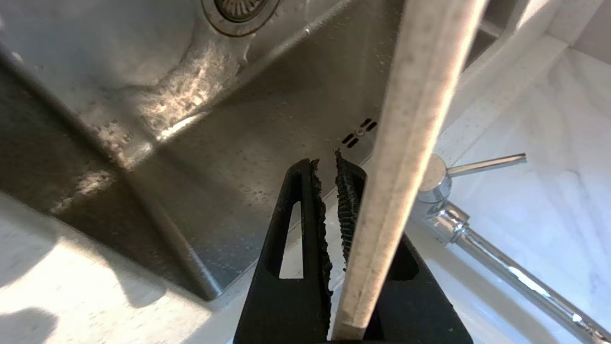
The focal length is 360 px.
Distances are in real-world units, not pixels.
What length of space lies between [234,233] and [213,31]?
0.234m

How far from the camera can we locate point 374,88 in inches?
18.26

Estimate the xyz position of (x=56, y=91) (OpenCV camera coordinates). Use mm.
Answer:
(-234, -76, 322)

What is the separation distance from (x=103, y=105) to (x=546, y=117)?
60.0cm

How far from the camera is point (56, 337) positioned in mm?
183

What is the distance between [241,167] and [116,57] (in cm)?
17.2

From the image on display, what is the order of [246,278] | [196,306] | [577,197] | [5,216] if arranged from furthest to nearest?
[577,197] → [246,278] → [196,306] → [5,216]

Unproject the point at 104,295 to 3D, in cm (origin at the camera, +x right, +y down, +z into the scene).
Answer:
(-11.4, 6.9, 19.2)

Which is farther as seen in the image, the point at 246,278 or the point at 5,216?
the point at 246,278

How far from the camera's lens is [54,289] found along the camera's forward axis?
162 mm

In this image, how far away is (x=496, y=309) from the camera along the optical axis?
1.352ft

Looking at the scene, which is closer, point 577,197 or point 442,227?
point 442,227

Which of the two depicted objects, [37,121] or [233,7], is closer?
[37,121]

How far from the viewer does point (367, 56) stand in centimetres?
48.9

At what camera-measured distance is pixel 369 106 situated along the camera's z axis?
451 millimetres

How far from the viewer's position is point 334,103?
1.496 ft

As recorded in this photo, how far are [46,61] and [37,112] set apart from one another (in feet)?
0.150

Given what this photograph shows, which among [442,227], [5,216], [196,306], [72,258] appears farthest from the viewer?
[442,227]

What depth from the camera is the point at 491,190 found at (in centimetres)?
48.5

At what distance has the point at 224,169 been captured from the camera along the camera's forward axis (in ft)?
1.377

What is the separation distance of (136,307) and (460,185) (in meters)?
0.420

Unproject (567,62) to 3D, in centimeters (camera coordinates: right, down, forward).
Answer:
(42.5, -17.8, 59.0)

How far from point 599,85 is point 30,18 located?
0.736 metres
